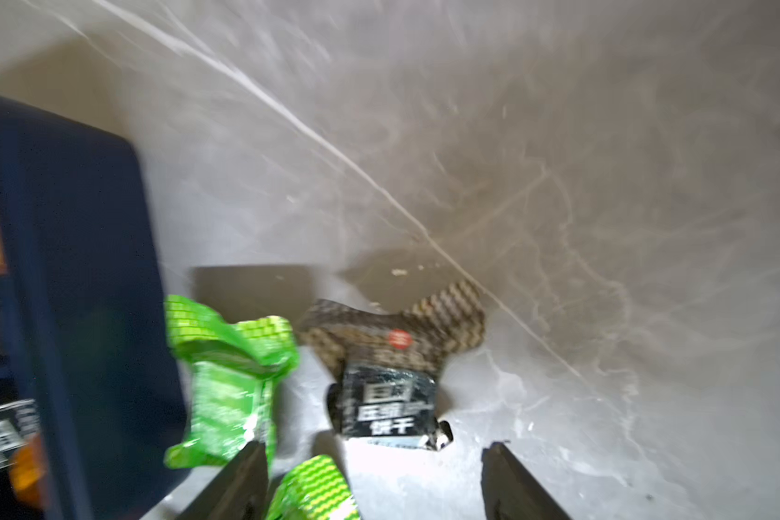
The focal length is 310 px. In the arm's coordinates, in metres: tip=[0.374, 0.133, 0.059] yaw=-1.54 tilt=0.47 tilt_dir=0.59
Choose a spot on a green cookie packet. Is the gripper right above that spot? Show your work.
Green cookie packet: at (243, 356)
Where the gripper would land: (386, 415)
Gap right in the picture ≈ -0.070 m
Gap up in the picture ≈ 0.013 m
Picture right, in the arm's axes = (cos(yaw), sin(yaw)) = (cos(-1.54), sin(-1.54)) = (0.031, -1.000)
Picture up, in the arm's axes = (-sin(yaw), cos(yaw)) = (1.000, 0.031)
Move = gap right * picture right + gap up * picture up = -0.070 * (0.031, -1.000) + 0.013 * (1.000, 0.031) = (0.011, 0.070) m
Target = tip + move = (0.374, 0.133) + (0.011, 0.070) = (0.385, 0.203) m
Length of the move = sqrt(0.011^2 + 0.070^2) = 0.071 m
Lined up (within 0.02 m)? 0.071 >= 0.02, so no
